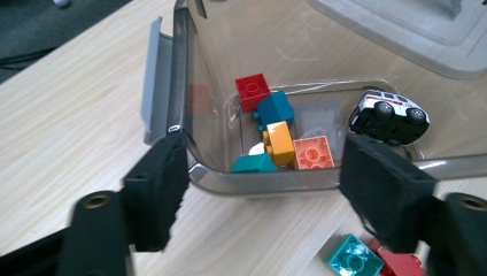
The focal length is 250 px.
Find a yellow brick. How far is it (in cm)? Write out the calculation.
Location: (279, 142)
Opposite edges: (273, 123), (284, 165)
Span in the image = sqrt((284 - 273)^2 + (165 - 123)^2) = 43 px
Real span: about 4.1 cm
Distance from the camera = focal length * real span / span in the image = 250 * 4.1 / 43 = 23.8 cm
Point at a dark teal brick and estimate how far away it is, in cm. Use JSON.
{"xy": [276, 108], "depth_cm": 24.4}
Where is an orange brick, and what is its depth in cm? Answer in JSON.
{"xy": [312, 152], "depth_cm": 23.4}
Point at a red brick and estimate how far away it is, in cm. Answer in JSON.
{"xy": [252, 90], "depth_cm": 26.7}
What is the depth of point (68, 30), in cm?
123.1
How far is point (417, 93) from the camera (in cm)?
28.0
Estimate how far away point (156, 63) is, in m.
0.157
